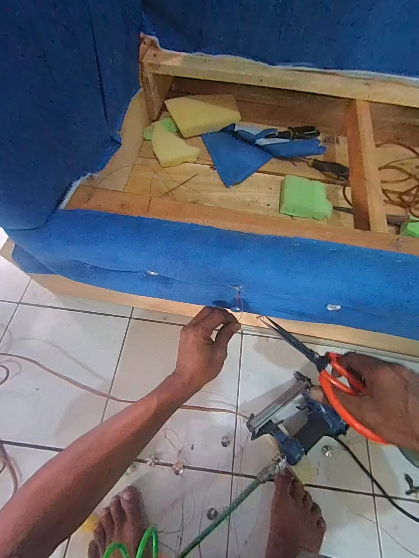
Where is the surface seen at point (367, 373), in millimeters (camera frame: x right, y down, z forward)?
(198, 118, 303)

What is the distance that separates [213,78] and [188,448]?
80.5 centimetres

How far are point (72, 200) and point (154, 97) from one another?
0.404m

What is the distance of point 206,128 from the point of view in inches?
25.14

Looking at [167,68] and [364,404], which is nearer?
[364,404]

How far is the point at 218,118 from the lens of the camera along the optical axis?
2.096 feet

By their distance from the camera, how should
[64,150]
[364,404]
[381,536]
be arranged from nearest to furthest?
1. [364,404]
2. [64,150]
3. [381,536]

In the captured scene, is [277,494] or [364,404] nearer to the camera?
[364,404]

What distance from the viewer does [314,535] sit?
1.473 feet

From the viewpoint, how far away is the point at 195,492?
19.16 inches

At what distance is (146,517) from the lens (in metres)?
0.463

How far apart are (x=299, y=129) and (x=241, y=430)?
0.773m

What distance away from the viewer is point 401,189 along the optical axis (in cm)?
59.5

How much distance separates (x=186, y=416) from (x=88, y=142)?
563 mm

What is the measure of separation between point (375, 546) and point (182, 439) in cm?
41.4

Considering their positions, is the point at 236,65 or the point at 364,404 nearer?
the point at 364,404

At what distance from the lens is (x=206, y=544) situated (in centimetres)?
45.4

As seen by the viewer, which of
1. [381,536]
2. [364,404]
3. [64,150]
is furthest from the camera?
[381,536]

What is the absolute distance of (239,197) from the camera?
56.7cm

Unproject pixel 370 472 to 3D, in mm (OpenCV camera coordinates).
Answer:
(341, 410, 514)

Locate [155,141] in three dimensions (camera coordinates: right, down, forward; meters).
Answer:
(-0.131, -0.337, 0.592)

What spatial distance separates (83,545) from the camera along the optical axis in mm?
439

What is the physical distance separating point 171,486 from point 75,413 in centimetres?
25.9
